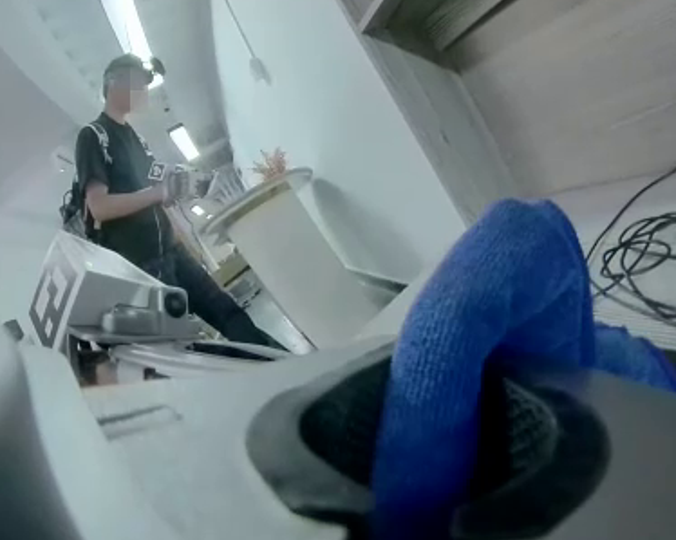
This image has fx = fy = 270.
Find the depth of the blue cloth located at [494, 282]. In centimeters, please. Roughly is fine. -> About 8 cm.
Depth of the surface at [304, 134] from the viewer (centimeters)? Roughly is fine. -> I'd say 116 cm.
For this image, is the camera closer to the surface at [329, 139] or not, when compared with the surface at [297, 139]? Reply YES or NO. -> YES
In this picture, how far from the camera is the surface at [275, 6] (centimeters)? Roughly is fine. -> About 71 cm from the camera.
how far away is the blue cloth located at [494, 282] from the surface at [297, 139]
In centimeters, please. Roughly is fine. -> Close to 138 cm.
